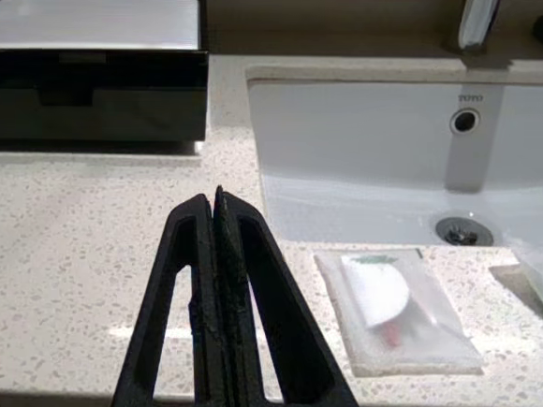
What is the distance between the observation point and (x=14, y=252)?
0.364 meters

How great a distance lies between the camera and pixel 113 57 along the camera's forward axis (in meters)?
0.480

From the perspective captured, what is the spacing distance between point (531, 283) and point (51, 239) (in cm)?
28.8

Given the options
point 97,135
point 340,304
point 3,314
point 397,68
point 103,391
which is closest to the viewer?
point 103,391

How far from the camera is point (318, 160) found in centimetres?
70.7

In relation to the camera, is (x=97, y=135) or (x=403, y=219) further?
(x=403, y=219)

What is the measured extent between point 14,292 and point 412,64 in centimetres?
49.1

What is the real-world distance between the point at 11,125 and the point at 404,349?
32.5cm

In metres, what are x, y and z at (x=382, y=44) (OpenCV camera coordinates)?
(0.116, -0.173, 0.714)

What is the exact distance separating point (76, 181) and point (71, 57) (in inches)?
4.23

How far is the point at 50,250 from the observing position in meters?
0.370

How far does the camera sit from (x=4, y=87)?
1.417 ft

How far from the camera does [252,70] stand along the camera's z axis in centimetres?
64.6

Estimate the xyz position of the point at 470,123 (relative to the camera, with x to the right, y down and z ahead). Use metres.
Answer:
(0.207, -0.083, 0.708)

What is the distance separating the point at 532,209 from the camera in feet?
2.404

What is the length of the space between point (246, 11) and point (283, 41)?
0.196 ft

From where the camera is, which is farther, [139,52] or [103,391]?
[139,52]

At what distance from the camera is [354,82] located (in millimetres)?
667

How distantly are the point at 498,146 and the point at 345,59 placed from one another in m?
0.197

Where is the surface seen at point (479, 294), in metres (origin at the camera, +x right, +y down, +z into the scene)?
(0.118, 0.054, 0.378)

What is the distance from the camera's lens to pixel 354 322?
0.342 m

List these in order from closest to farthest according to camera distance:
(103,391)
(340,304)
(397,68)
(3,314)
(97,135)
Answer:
(103,391)
(3,314)
(340,304)
(97,135)
(397,68)

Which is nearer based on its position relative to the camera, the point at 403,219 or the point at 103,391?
the point at 103,391
